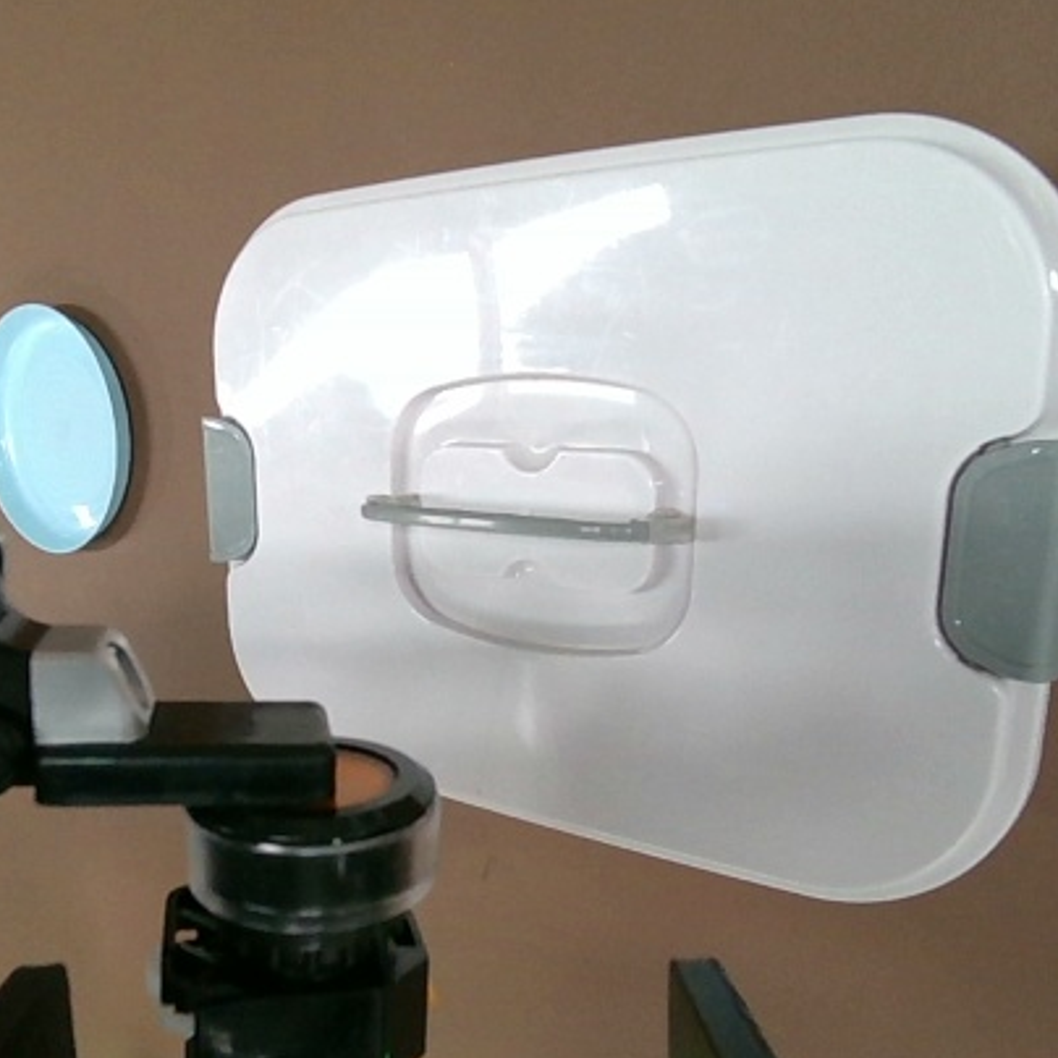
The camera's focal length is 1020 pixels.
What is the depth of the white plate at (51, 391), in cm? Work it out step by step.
True size ≈ 18.1 cm
Opposite edges: (53, 310), (53, 551)
Size in the image = 551 - 310 = 241 px
Depth = focal length * true size / size in the image = 1020 * 18.1 / 241 = 76.6 cm
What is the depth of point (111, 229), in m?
0.695
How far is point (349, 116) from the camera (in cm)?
55.8
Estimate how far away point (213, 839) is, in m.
0.125
